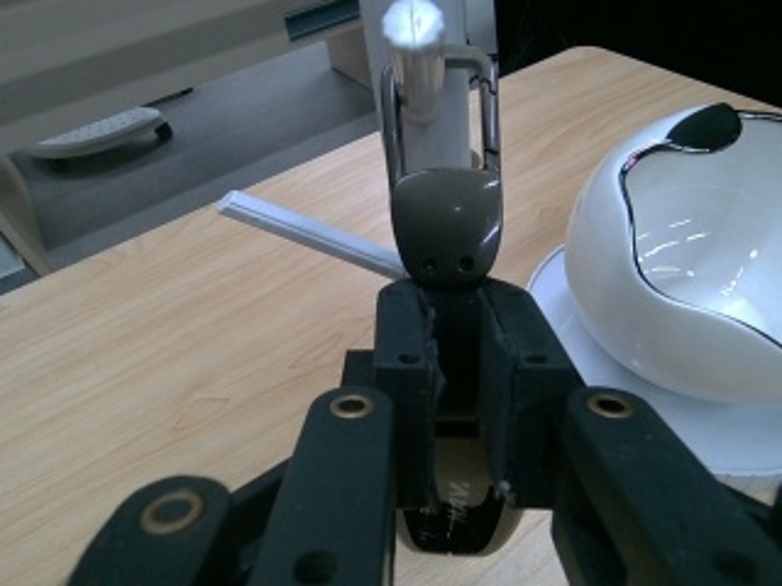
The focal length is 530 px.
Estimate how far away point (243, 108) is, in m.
1.90
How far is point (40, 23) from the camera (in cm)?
107.2
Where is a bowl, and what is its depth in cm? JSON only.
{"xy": [739, 274], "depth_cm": 27.2}
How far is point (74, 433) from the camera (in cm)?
28.8
